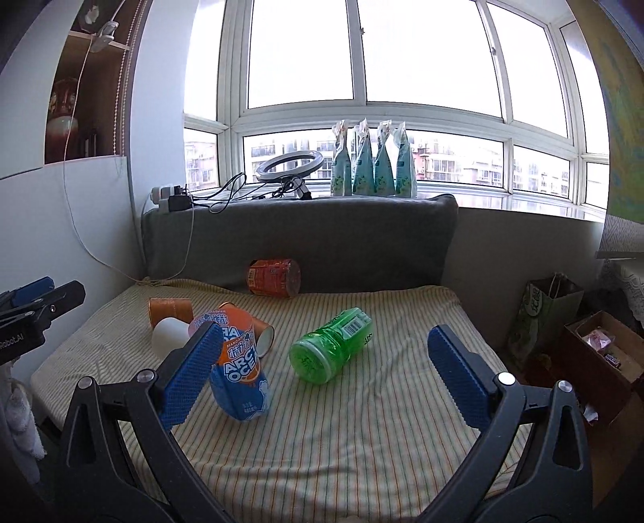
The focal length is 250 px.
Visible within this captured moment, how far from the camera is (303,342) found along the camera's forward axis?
285 millimetres

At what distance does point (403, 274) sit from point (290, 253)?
266mm

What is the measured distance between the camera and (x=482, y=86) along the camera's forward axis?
39.08 inches

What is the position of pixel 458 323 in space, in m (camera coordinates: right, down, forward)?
(0.236, 0.120, 0.374)

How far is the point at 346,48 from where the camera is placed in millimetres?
1014

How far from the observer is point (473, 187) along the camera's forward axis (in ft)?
3.87

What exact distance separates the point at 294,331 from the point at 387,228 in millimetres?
292

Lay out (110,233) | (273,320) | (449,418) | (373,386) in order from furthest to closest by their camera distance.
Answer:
(110,233) > (273,320) > (373,386) > (449,418)

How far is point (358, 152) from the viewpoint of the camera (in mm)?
663

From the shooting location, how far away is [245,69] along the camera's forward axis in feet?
3.53

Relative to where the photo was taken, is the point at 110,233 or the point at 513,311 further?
the point at 513,311

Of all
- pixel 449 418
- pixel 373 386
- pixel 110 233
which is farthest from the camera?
pixel 110 233

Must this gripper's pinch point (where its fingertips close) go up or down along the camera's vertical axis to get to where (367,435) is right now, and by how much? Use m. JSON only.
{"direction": "down", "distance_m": 0.157}

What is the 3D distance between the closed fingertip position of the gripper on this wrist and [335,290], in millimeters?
446

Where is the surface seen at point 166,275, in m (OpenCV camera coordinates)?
(-0.454, 0.060, 0.614)

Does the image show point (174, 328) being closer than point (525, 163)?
Yes

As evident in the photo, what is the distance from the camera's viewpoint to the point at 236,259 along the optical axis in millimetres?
573

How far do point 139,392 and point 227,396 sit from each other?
0.19 meters

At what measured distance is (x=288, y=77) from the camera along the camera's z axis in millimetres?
1111

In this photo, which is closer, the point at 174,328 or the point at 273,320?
the point at 174,328

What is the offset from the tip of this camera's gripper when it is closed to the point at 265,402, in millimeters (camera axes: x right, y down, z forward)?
(-65, 127, 105)

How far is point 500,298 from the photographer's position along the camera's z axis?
55.1 centimetres

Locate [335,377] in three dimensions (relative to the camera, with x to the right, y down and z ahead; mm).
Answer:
(17, 163, 302)

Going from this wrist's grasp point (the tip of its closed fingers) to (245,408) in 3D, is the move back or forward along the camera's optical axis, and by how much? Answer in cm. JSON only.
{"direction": "forward", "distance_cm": 8.7}

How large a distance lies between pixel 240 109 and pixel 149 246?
97.0 cm

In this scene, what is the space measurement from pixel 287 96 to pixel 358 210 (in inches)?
40.62

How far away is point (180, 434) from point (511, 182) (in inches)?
66.54
